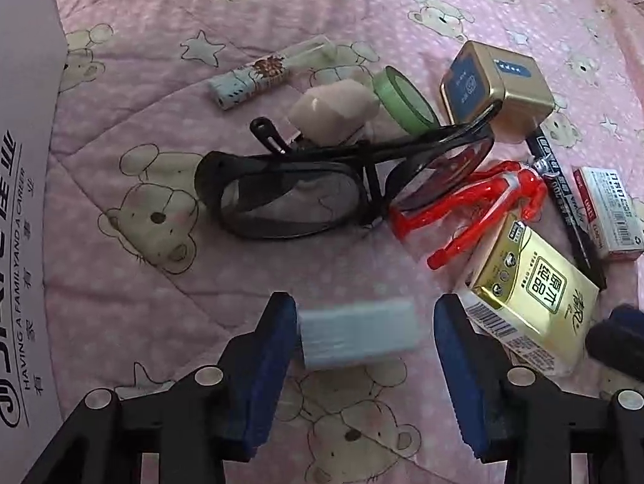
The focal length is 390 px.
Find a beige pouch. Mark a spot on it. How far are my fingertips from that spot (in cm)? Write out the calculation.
Where the fingertips would meet: pixel (363, 303), depth ≈ 13.1 cm
Beige pouch: pixel (330, 111), depth ≈ 15.9 cm
Forward = object depth - fingertip depth = 15.9 - 13.1 = 2.8 cm
Right of the fingertips ≈ -1.4 cm
Down from the fingertips ≈ -7.3 cm
Distance = √(forward² + right² + down²) = √(2.8² + (-1.4)² + (-7.3)²) = 7.9 cm
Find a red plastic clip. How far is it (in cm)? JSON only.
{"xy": [501, 204], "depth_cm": 19.2}
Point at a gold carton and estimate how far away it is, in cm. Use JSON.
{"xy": [530, 295], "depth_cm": 16.5}
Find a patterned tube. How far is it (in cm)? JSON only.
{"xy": [261, 76], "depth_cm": 19.5}
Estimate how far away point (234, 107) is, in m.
0.189
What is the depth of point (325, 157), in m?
0.155
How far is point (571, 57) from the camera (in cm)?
34.4
